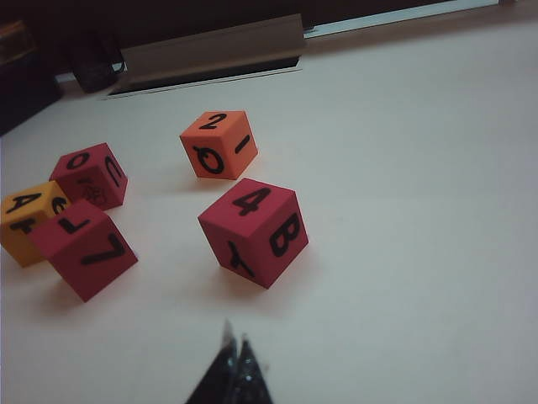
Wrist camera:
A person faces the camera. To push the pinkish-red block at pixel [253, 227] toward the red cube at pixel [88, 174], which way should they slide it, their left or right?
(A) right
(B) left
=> A
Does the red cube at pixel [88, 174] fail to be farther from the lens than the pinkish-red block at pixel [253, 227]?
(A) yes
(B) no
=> B
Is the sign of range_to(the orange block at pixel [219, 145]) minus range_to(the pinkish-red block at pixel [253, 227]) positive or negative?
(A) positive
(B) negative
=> A
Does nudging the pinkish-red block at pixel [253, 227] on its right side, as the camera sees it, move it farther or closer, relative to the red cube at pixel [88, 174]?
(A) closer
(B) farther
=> A
